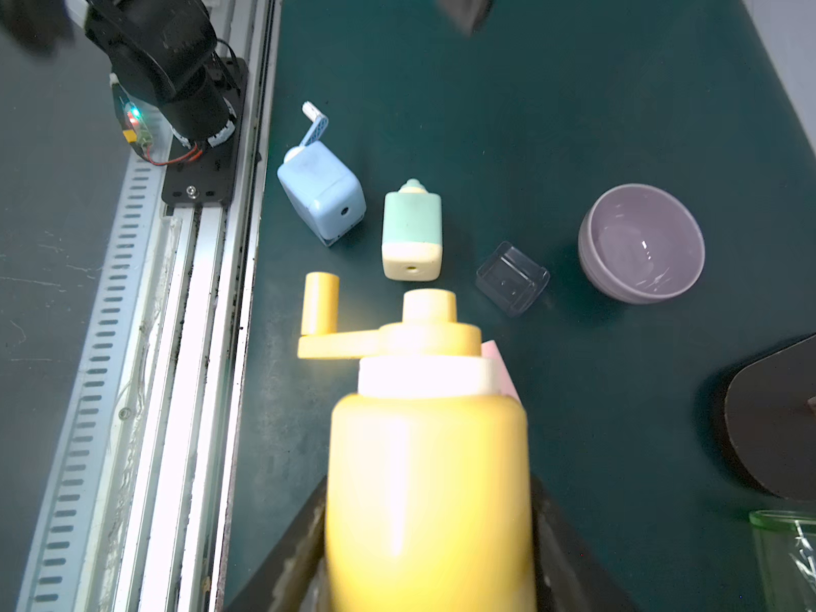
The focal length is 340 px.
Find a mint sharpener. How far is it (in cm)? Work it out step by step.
Location: (411, 233)
Opposite edges: (382, 229), (442, 230)
Size in pixels = √((442 - 382)² + (230 - 229)²) = 60 px
Actual size ≈ 5.3 cm
Depth = focal length × actual size / size in pixels = 340 × 5.3 / 60 = 30.0 cm
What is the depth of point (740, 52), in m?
0.530
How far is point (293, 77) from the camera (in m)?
0.455
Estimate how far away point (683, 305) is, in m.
0.391
